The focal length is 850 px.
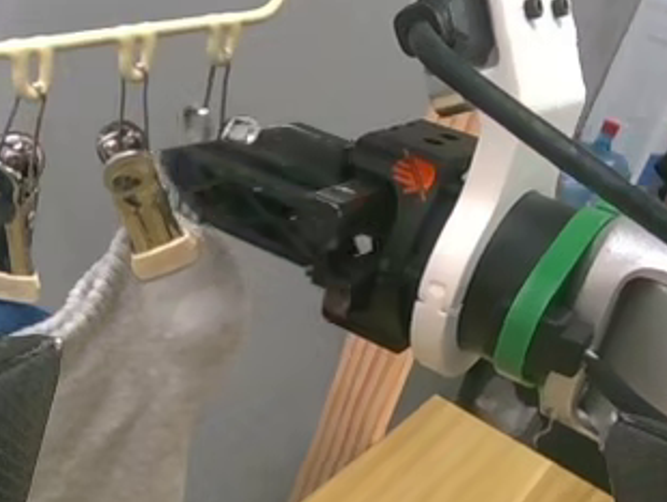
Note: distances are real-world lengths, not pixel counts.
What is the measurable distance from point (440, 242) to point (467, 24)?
5.3 centimetres

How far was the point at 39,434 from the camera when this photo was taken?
9.3 centimetres

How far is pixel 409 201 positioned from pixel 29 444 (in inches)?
6.19

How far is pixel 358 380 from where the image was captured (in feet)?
1.969

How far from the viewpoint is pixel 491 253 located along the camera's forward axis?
0.730ft

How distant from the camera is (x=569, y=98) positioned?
22.3 cm

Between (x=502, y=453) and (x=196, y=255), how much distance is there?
0.368 metres

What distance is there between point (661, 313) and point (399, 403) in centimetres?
43.6

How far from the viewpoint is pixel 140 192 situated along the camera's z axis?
23.8 centimetres

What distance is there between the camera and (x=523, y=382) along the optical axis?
226 millimetres

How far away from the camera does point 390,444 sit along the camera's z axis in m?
0.561

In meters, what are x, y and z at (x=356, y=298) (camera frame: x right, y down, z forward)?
(0.005, 0.013, 0.238)

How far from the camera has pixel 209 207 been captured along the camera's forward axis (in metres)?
0.246

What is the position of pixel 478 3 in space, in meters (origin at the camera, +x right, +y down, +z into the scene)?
(0.034, -0.058, 0.211)

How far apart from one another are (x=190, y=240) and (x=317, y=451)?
46.2 centimetres

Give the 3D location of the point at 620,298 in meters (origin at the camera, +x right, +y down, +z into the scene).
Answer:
(0.070, 0.012, 0.214)

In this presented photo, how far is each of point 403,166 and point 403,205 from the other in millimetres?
10

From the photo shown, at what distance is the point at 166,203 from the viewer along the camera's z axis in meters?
0.244
